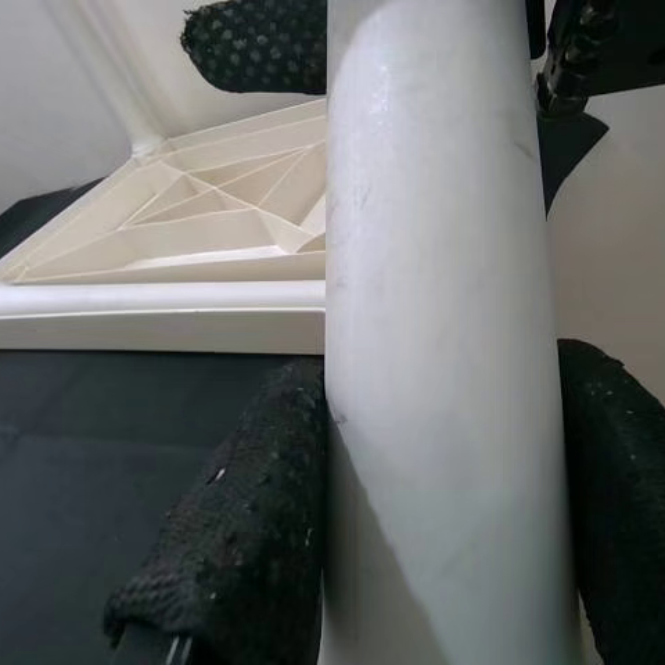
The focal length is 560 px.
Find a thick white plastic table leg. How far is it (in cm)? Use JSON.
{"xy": [449, 571], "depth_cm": 6.9}
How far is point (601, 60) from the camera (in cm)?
9.7
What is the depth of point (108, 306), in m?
0.390
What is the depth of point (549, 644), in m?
0.070
